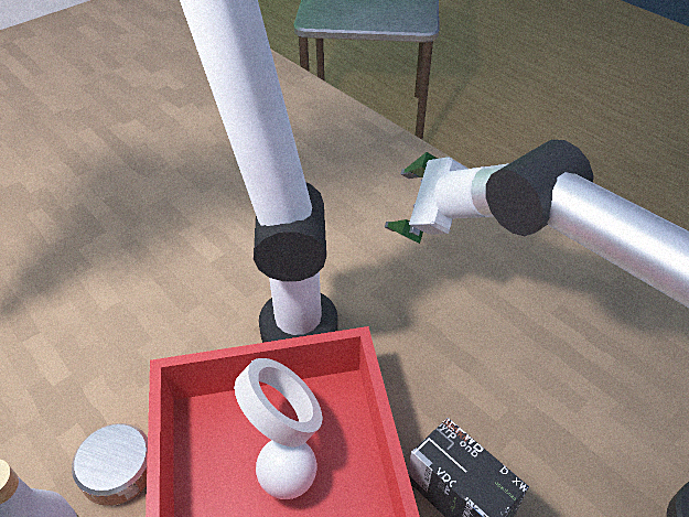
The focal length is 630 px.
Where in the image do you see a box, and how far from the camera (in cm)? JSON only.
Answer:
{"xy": [464, 478], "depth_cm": 63.6}

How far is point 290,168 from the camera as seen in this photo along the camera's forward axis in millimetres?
623

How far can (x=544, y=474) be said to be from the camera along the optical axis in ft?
2.34

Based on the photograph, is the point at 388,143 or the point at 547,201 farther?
the point at 388,143

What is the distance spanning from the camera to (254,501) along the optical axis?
0.69 metres

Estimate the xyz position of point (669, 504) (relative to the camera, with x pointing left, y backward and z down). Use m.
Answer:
(-0.351, -0.680, 0.265)

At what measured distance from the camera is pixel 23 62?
1345 millimetres

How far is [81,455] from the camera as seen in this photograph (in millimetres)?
693

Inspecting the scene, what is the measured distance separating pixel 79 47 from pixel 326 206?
0.76 m

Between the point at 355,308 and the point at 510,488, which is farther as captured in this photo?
the point at 355,308

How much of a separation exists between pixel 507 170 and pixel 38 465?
24.24 inches

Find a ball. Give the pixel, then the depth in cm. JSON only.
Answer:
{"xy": [286, 470], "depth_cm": 65.1}

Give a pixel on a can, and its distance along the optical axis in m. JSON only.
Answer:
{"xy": [111, 464], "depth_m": 0.686}

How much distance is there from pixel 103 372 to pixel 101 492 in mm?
183

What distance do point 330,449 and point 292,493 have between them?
87mm

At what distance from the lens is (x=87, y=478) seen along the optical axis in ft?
2.21

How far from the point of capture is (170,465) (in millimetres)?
698

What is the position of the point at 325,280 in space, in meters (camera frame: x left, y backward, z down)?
(0.027, -0.915, 0.032)

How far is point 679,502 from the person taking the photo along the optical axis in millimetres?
657
